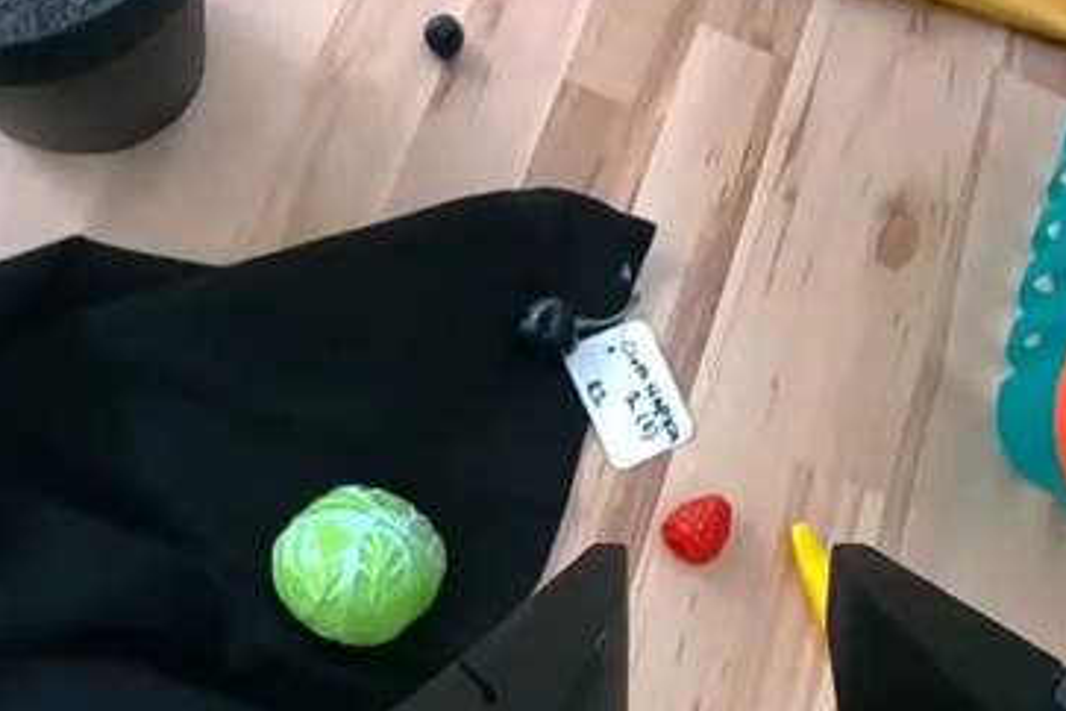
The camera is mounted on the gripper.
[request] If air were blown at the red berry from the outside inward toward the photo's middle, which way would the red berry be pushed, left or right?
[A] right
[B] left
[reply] B
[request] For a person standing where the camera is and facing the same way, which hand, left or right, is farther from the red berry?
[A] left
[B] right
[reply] A
